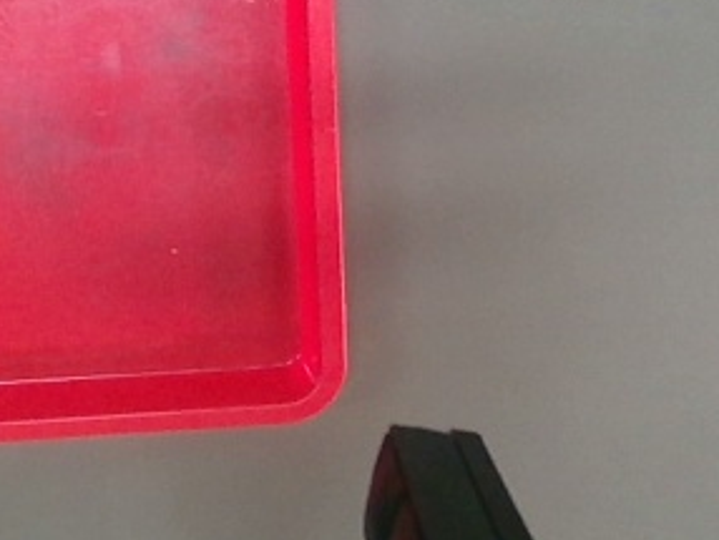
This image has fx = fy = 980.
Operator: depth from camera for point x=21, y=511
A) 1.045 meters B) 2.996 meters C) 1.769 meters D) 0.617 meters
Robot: D
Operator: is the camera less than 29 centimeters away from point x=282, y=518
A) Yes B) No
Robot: B
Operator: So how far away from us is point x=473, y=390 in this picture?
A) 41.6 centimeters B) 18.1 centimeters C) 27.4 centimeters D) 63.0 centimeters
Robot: D
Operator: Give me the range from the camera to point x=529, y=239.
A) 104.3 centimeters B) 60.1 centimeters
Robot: B
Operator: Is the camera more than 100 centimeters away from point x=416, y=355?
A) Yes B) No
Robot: B
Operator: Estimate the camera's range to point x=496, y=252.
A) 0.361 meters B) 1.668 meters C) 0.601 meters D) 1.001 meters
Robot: C
